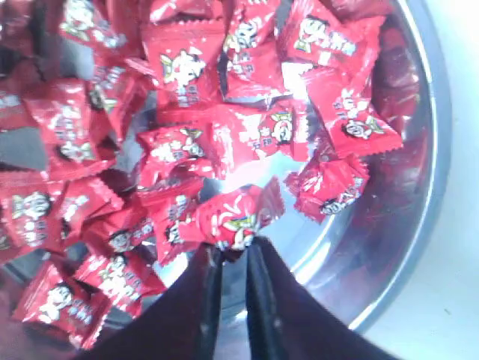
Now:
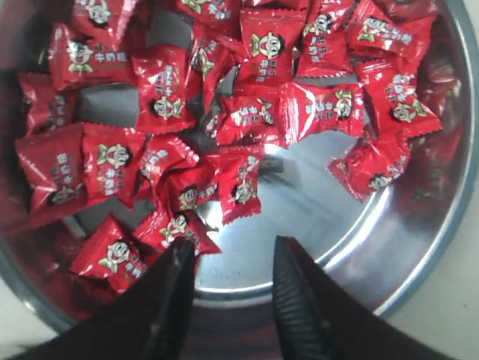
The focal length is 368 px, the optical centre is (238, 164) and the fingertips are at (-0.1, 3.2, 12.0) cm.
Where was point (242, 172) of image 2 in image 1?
[173, 213]
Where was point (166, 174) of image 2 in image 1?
[89, 222]
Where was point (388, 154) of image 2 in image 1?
[340, 178]
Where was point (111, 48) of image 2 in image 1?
out of view
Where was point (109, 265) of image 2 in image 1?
[51, 311]
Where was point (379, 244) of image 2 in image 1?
[337, 271]
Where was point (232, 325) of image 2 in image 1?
out of view
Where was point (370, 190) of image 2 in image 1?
[324, 214]
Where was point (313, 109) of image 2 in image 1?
[247, 137]
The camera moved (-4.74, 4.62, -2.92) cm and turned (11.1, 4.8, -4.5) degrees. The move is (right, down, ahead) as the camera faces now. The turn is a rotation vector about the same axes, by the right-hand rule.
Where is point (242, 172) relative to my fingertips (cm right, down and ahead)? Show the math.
In image 1: (173, 213)
Lens distortion: small
Corrected for the turn = (173, 213) rotated by (-11.1, -4.8, 4.5) degrees = (130, 283)
Shift in x = 130 − 242 = -112 px
Pixels from centre = 130 − 238 = -108 px
Depth = (focal length × move right − pixels from centre × move ahead) ÷ shift = (368 × (-4.74) − (-108) × (-2.92)) ÷ (-112) = (-1744.32 − 315.36) ÷ (-112) = -2059.68 ÷ (-112) = 18.4 cm
Right of the camera = (x − centre x) × depth ÷ focal length = (242 − 238) × 18.4 ÷ 368 = 0.2 cm
Down from the camera = (y − centre y) × depth ÷ focal length = (172 − 164) × 18.4 ÷ 368 = 0.4 cm
Offset = (right, down, depth) − fingertips = (0.2, 0.4, 18.4) − (-0.1, 3.2, 12.0) = (0.3, -2.8, 6.4) cm
Between the fingers? no
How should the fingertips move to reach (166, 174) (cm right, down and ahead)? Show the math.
In image 1: (89, 222)
Lens distortion: small
Corrected for the turn = (89, 222) rotated by (-11.1, -4.8, 4.5) degrees = (36, 288)
Shift in x = 36 − 166 = -130 px
Pixels from centre = 36 − 238 = -202 px
Depth = (focal length × move right − pixels from centre × move ahead) ÷ shift = (368 × (-4.74) − (-202) × (-2.92)) ÷ (-130) = (-1744.32 − 589.84) ÷ (-130) = -2334.16 ÷ (-130) = 18.0 cm
Right of the camera = (x − centre x) × depth ÷ focal length = (166 − 238) × 18.0 ÷ 368 = -3.5 cm
Down from the camera = (y − centre y) × depth ÷ focal length = (174 − 164) × 18.0 ÷ 368 = 0.5 cm
Offset = (right, down, depth) − fingertips = (-3.5, 0.5, 18.0) − (-0.1, 3.2, 12.0) = (-3.4, -2.7, 6.0) cm
Between the fingers? no
